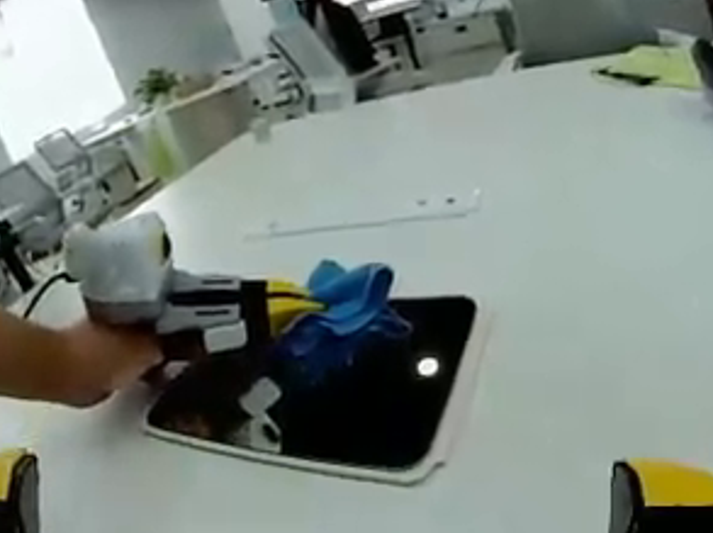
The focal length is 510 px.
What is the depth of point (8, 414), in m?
0.451
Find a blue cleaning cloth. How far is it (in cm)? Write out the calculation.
Position in the image: (322, 344)
Opposite edges: (277, 344), (391, 284)
Size in pixels = sqrt((391 - 277)^2 + (344 - 284)^2) = 129 px
Real size ≈ 9.7 cm
Depth = focal length * real size / size in pixels = 510 * 9.7 / 129 = 38.3 cm
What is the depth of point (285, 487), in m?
0.270
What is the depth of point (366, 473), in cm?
25.6
